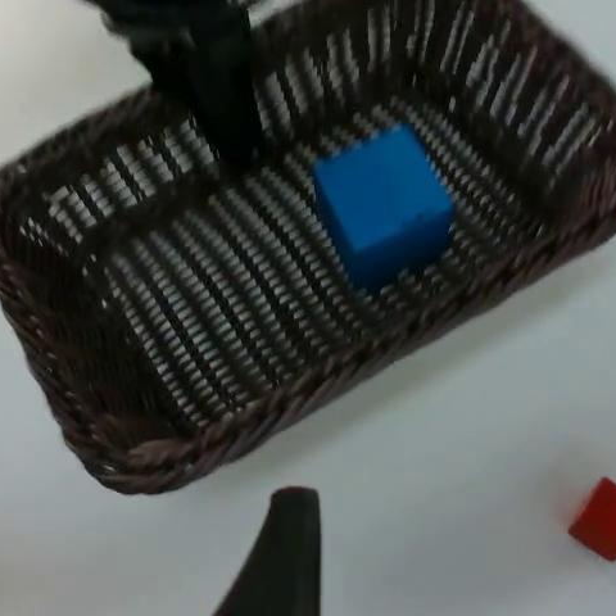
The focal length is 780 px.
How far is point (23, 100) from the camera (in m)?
0.651
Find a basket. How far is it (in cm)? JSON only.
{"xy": [185, 313], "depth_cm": 51.2}
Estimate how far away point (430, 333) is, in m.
0.374
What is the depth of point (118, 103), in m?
0.461
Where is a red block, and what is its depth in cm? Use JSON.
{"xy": [607, 525], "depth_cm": 43.0}
